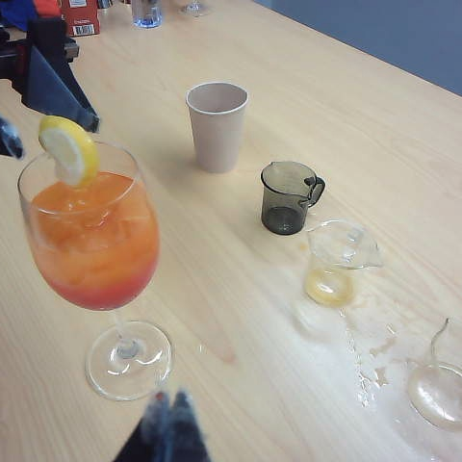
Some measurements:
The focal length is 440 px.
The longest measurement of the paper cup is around 11.1cm.
